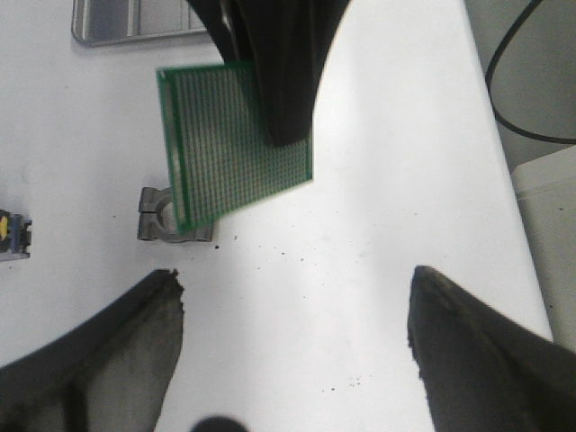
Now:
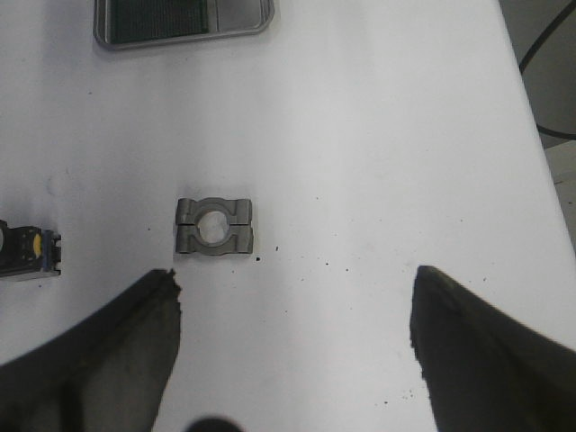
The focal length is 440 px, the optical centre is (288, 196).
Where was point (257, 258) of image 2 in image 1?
[216, 246]
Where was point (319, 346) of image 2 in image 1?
[271, 332]
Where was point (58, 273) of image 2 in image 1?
[27, 255]
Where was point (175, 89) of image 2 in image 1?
[147, 83]
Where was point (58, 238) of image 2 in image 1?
[29, 223]
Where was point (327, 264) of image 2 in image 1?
[283, 253]
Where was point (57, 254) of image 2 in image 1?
[26, 238]
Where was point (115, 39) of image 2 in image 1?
[92, 34]
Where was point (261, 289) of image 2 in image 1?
[218, 276]
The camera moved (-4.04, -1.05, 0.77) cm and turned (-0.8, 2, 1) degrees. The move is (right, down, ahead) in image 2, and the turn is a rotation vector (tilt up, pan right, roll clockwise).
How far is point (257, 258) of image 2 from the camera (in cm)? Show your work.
Same point in image 1: (216, 246)
Lens distortion: small
Without the rotation = (216, 246) rotated by (0.8, -2, -1) degrees = (201, 241)
Shift in x = 201 − 257 = -56 px
Pixels from centre = 201 − 288 = -87 px
Depth = (focal length × move right − pixels from centre × move ahead) / shift = (440 × (-4.04) − (-87) × 0.77) / (-56) = (-1777.6 − (-66.99)) / (-56) = -1710.61 / (-56) = 30.5 cm
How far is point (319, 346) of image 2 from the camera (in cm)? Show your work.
Same point in image 1: (271, 332)
Lens distortion: small
Without the rotation = (271, 332) rotated by (0.8, -2, -1) degrees = (258, 326)
Shift in x = 258 − 319 = -61 px
Pixels from centre = 258 − 288 = -30 px
Depth = (focal length × move right − pixels from centre × move ahead) / shift = (440 × (-4.04) − (-30) × 0.77) / (-61) = (-1777.6 − (-23.1)) / (-61) = -1754.5 / (-61) = 28.8 cm
